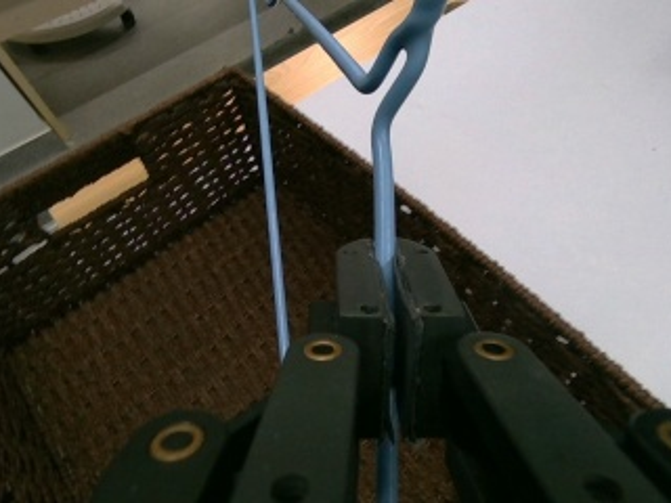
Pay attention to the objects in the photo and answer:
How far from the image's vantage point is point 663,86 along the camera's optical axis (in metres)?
0.460

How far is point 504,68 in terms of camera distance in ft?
1.620

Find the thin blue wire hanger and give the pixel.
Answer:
(378,189)

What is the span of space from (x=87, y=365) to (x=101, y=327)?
3.0 centimetres

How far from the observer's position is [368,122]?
18.26 inches

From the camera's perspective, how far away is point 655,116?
43.9 centimetres

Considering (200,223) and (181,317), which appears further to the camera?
(200,223)

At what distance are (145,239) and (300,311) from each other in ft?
0.475

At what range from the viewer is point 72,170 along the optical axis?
0.299 m

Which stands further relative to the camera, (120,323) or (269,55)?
(269,55)

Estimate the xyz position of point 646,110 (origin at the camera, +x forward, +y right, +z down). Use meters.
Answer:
(0.444, 0.306, -0.139)

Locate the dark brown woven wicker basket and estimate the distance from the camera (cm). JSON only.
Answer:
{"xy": [99, 346], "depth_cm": 34.6}

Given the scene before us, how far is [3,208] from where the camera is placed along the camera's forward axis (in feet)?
0.938

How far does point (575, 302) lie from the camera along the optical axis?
0.342 m

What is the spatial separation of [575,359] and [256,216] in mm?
275

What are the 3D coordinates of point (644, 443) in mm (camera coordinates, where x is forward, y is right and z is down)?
(55, 38, 23)

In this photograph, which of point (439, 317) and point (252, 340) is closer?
point (439, 317)

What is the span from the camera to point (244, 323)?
0.348 m

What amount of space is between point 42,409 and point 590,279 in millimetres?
418
